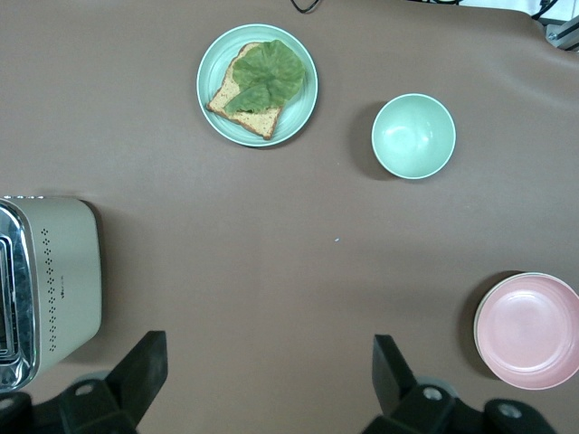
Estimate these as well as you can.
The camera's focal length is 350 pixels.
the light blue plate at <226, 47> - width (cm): 19.9
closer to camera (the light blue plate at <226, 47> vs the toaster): toaster
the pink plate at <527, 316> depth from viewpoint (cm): 60.8
